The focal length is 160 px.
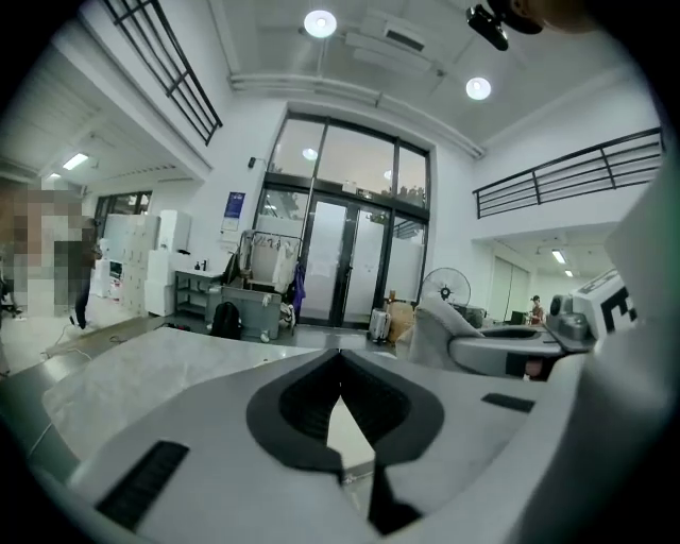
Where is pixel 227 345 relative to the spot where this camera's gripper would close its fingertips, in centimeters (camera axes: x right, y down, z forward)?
(-46.8, 25.8, 45.0)

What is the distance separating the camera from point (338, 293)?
115.85 inches

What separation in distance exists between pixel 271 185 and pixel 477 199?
4.765m

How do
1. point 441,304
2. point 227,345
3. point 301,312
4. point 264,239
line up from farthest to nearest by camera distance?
point 301,312, point 264,239, point 227,345, point 441,304

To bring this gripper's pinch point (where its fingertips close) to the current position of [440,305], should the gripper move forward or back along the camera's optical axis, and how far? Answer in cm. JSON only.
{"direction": "forward", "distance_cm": 4.2}

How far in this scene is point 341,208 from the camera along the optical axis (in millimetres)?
2919

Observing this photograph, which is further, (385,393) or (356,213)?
(356,213)

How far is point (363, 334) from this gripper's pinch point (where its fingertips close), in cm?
297.6

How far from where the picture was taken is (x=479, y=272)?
3108 mm

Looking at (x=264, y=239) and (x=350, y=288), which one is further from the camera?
(x=350, y=288)

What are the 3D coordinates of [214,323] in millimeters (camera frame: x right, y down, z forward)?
(-1589, 667, 1710)

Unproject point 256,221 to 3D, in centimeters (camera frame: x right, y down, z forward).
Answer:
(-145.8, -90.3, 263.4)

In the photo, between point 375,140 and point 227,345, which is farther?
point 375,140

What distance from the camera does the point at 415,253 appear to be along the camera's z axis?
10.567 ft

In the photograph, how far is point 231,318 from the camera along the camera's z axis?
5.714 ft

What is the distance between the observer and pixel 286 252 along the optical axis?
2.496 m

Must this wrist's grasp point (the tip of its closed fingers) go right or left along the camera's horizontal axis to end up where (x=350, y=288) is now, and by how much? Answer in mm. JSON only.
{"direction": "right", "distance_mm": 219}

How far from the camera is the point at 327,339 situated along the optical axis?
2.398 meters

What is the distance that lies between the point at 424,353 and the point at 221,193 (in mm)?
3245

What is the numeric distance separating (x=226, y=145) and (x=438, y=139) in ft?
15.475

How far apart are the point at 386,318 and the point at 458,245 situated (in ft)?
7.644

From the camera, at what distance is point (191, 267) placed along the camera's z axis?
7.091ft

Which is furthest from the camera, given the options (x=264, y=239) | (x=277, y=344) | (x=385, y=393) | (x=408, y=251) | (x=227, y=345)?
(x=408, y=251)

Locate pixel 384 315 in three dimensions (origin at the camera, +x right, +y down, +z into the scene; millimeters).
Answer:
(731, 688, 2444)

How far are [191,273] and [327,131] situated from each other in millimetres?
3733

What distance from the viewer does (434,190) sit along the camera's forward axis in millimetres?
3047

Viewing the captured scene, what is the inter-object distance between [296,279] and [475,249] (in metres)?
3.990
